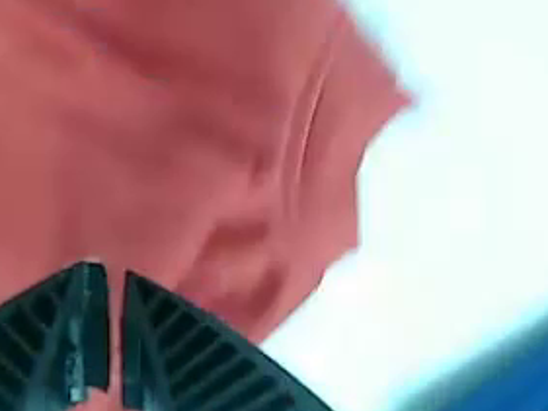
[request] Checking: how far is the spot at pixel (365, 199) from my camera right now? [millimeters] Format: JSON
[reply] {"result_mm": 240}
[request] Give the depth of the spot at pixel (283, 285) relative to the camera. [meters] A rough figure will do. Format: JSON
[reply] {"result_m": 0.24}
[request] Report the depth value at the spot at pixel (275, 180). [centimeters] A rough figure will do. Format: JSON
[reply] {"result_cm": 23}
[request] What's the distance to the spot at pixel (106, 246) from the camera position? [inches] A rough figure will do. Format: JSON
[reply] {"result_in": 9}
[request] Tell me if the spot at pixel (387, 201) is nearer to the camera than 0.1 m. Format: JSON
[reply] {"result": false}
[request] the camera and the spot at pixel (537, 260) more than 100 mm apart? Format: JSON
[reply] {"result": true}
